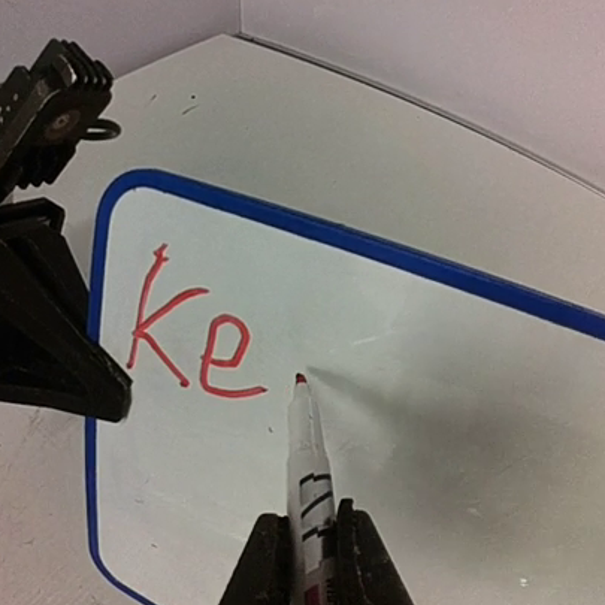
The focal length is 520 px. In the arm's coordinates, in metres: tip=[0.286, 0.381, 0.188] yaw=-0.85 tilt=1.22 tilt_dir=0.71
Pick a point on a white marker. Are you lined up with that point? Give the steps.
White marker: at (315, 472)
Going straight down, the gripper lands at: (322, 534)
Gap right in the image ≈ -0.001 m
Gap up in the image ≈ 0.014 m
Image right, in the arm's axes = (cos(yaw), sin(yaw)) = (cos(-0.85), sin(-0.85)) = (0.660, -0.751)
Image up, in the arm's axes = (-sin(yaw), cos(yaw)) = (0.751, 0.660)
Move = gap right * image right + gap up * image up = -0.001 * (0.660, -0.751) + 0.014 * (0.751, 0.660) = (0.010, 0.010) m
New position = tip + move = (0.286, 0.381) + (0.010, 0.010) = (0.296, 0.391) m
Length of the move = sqrt(0.010^2 + 0.010^2) = 0.014 m
Lined up (within 0.02 m)? 0.014 < 0.02, so yes
